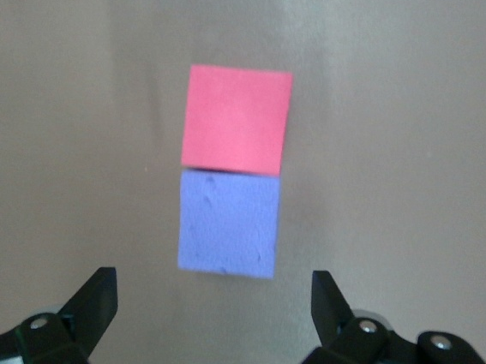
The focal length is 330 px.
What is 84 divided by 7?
84 divided by 7 is 12.

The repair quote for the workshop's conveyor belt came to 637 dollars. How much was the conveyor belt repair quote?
The quote was 637 dollars.

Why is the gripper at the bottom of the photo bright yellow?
The gripper isn't bright yellow; its fingers are black.

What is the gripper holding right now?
Nothing, it's open and empty.

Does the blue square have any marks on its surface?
Yes, it has a few small darker blue marks or dents.

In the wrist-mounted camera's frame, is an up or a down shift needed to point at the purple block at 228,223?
Go up to aim at the purple block at 228,223.

